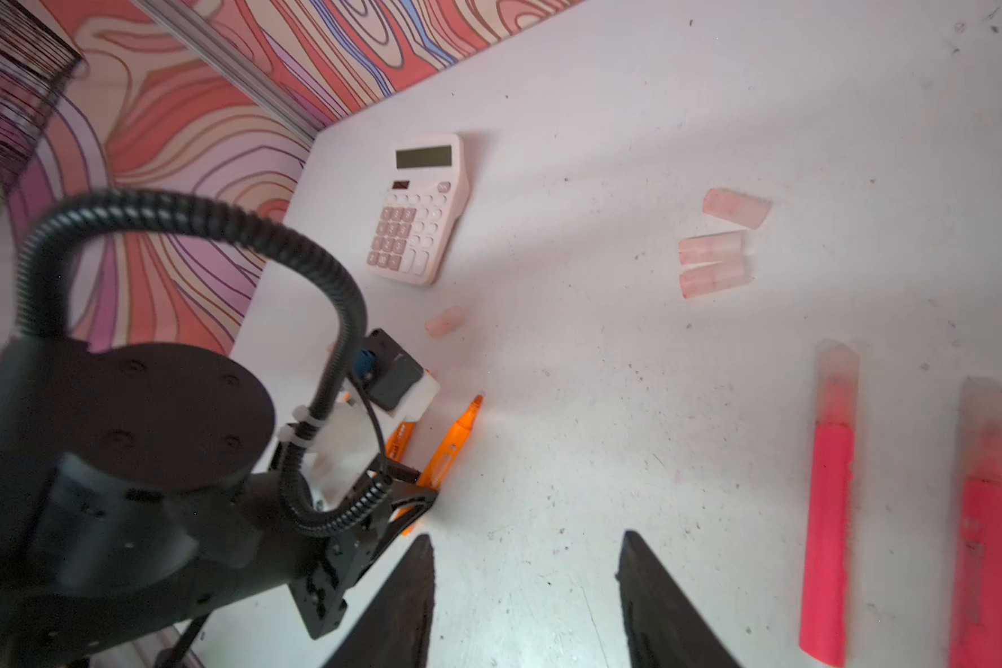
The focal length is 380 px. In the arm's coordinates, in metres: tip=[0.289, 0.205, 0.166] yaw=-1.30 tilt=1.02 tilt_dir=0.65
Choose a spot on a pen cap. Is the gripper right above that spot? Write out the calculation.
Pen cap: at (836, 360)
Spot straight below the gripper: (658, 539)
Error right in the image ≈ 0.103 m
Error up in the image ≈ 0.076 m
Image right, in the arm's axes = (cos(yaw), sin(yaw)) = (cos(-1.30), sin(-1.30)) = (0.267, -0.964)
Image up, in the arm's axes = (-sin(yaw), cos(yaw)) = (0.964, 0.267)
Move = error right × image right + error up × image up = 0.103 × (0.267, -0.964) + 0.076 × (0.964, 0.267) = (0.101, -0.079) m
New position = tip + move = (0.289, 0.205) + (0.101, -0.079) = (0.390, 0.126) m
Length of the move = √(0.101² + (-0.079)²) = 0.128 m
Lined up (within 0.02 m)? 0.128 ≥ 0.02, so no
